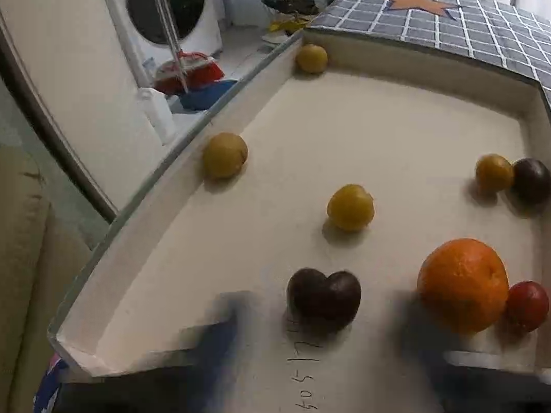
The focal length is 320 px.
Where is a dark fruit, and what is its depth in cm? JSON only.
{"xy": [532, 178], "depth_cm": 15.3}
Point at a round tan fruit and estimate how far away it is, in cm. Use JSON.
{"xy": [312, 57], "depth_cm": 24.0}
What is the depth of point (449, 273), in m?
0.108
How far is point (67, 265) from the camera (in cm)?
40.0
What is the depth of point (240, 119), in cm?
20.1
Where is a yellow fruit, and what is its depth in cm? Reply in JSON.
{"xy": [351, 204], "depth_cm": 14.3}
